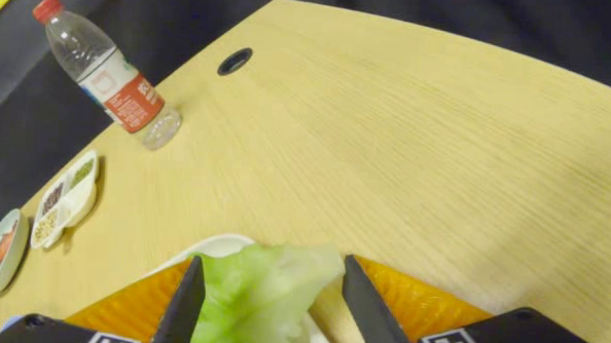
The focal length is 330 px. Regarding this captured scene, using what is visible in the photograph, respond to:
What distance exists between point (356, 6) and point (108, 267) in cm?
83.1

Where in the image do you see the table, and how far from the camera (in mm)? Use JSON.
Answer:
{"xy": [436, 153], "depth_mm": 198}

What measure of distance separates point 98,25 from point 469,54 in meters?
0.665

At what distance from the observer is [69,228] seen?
34.5cm

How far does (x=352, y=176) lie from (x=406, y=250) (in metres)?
0.073

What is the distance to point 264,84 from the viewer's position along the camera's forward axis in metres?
0.361

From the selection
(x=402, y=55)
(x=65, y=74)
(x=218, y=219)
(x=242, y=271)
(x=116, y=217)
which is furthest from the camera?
(x=65, y=74)

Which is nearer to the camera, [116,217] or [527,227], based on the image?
[527,227]

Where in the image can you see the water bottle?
(105, 74)

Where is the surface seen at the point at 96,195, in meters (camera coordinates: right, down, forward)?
(-0.266, 0.047, 0.366)

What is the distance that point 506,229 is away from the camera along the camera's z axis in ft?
0.478

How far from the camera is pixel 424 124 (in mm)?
218

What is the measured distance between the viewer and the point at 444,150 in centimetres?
19.7

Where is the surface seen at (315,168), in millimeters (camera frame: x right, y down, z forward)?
(7, -2, 238)

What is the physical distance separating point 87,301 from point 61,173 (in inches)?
15.84

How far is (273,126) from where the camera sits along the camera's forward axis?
29.6cm

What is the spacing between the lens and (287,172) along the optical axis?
249mm

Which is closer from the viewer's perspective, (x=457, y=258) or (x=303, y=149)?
(x=457, y=258)

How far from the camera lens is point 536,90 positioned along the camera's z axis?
18.5 cm
